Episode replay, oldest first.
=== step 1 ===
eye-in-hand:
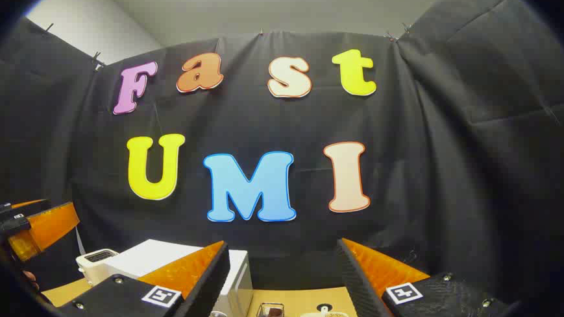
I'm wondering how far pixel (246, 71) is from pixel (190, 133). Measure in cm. 38.7 centimeters
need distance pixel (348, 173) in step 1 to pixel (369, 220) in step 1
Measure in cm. 22.9 centimeters
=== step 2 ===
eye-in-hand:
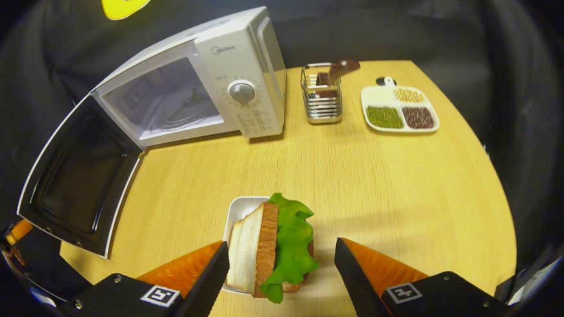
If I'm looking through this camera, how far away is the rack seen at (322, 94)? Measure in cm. 36.3 centimeters
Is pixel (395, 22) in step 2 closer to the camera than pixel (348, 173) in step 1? yep
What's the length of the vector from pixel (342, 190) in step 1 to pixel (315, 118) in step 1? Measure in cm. 33.7 centimeters
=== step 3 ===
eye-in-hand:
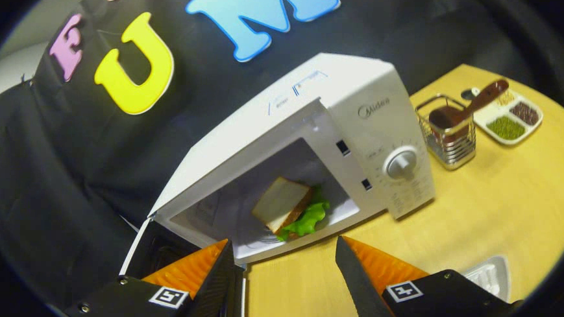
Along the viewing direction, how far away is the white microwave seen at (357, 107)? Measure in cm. 17.1 centimeters
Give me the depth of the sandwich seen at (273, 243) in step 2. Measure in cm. 15.8 centimeters
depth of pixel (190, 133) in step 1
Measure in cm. 77.6 centimeters
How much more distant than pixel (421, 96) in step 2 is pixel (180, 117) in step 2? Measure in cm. 9.8 centimeters
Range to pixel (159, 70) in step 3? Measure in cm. 44.0 centimeters
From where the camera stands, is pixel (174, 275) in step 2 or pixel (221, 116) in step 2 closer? pixel (174, 275) in step 2
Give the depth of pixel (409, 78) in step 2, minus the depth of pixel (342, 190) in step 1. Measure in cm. -30.4 centimeters
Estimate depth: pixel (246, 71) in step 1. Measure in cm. 82.8 centimeters
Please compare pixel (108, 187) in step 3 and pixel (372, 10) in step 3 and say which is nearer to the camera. pixel (372, 10) in step 3
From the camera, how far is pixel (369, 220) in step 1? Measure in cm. 72.4 centimeters
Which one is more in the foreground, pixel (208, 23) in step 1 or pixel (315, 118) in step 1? pixel (315, 118) in step 1
